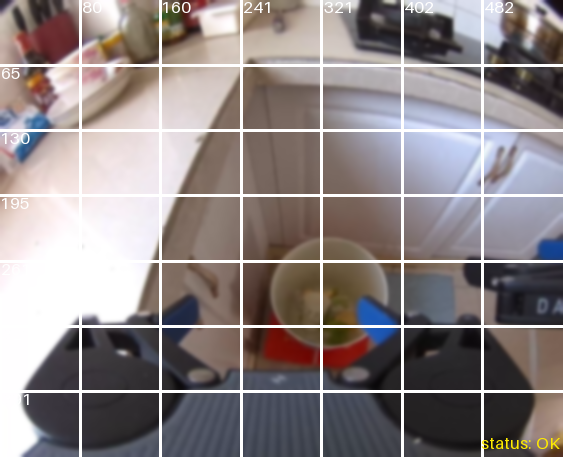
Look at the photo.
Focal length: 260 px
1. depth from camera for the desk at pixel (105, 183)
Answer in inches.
9.0 inches
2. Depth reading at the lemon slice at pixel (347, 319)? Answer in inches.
26.9 inches
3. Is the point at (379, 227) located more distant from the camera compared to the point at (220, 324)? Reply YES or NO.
YES
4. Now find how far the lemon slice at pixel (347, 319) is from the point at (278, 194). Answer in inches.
15.8 inches
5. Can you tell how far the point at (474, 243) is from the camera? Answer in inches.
31.2 inches
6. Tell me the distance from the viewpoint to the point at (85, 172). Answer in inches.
9.7 inches
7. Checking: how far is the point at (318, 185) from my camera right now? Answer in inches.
26.9 inches
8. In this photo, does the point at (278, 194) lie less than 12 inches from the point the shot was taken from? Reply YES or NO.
NO
